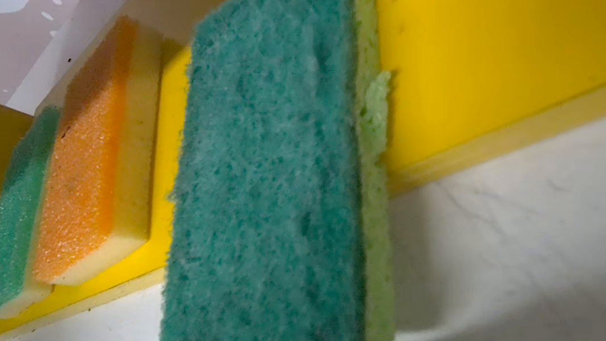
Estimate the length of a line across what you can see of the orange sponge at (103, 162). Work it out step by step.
Actual size: about 12.6 cm
Edge pixels: (86, 280), (126, 18)
Size in pixels = sqrt((126 - 86)^2 + (280 - 18)^2) = 265 px
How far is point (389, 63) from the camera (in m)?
0.108
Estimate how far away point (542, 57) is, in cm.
8.2
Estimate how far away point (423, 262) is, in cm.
10.0
